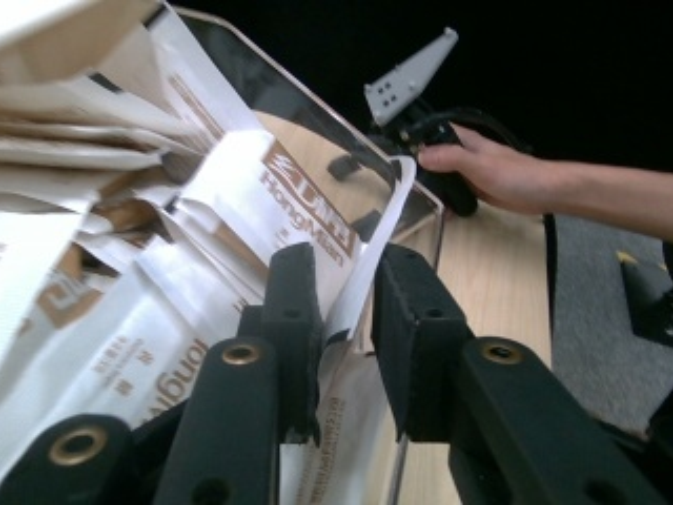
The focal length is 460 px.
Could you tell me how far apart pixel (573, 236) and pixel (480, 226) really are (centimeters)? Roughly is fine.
About 131 cm.
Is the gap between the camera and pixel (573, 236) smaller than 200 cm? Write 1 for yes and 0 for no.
1
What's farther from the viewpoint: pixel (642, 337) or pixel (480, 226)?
Pixel (642, 337).
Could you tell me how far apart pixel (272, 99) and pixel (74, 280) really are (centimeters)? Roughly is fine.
About 9 cm.
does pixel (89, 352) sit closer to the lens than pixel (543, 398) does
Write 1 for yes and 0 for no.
0
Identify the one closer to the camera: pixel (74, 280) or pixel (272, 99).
Pixel (74, 280).
